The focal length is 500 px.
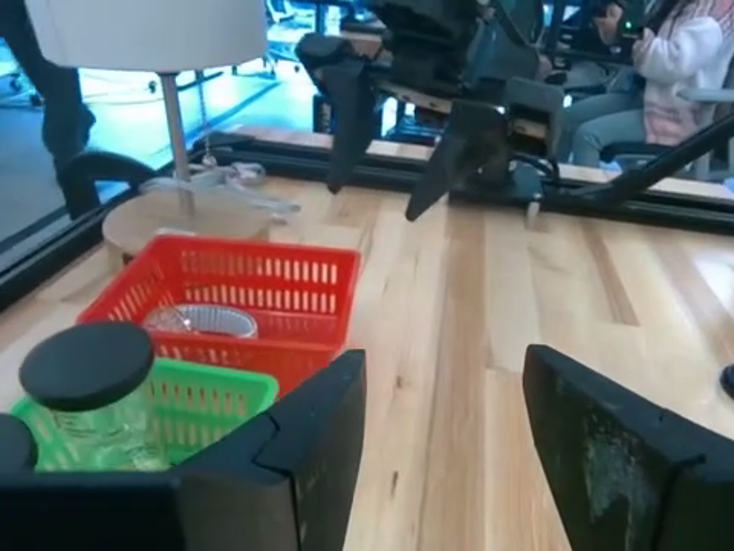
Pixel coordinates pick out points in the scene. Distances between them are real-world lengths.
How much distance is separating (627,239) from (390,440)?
39.0cm

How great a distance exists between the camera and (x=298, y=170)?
2.065 feet

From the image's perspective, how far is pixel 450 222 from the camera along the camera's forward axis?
0.550m

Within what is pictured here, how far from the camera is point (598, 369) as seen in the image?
0.353 metres

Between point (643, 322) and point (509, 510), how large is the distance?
23.4 cm

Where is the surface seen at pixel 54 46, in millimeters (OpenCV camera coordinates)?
(-192, -141, 320)

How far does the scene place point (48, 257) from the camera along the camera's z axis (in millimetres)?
425

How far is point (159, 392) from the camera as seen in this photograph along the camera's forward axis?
27.0 cm

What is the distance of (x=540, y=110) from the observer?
276mm

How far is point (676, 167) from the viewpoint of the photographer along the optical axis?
1.732ft

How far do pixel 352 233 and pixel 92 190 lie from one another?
0.927 feet

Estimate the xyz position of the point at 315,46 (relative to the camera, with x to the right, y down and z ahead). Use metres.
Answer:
(-0.033, -0.151, 0.330)

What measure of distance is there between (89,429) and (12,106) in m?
4.101

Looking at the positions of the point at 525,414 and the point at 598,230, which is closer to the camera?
the point at 525,414

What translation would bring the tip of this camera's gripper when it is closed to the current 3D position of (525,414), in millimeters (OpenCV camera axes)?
(85, 70, 207)

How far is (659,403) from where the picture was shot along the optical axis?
1.071 ft

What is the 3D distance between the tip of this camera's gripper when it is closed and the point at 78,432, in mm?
163

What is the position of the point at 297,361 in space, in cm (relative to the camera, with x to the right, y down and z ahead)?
(-3.9, 5.0, 29.0)

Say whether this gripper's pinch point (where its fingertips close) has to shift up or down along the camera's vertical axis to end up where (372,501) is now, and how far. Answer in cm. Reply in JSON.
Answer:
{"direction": "down", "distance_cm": 10.0}

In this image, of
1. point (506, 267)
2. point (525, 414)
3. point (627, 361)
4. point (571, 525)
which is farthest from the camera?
point (506, 267)

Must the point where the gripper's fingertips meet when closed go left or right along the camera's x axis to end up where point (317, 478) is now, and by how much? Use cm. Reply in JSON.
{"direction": "left", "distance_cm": 2.5}

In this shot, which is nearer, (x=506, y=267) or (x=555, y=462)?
(x=555, y=462)

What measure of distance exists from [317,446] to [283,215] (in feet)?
1.501

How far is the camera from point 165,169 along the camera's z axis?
1.847ft

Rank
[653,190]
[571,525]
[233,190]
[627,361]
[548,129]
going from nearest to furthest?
[571,525]
[548,129]
[627,361]
[233,190]
[653,190]

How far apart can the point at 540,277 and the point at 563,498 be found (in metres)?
0.399
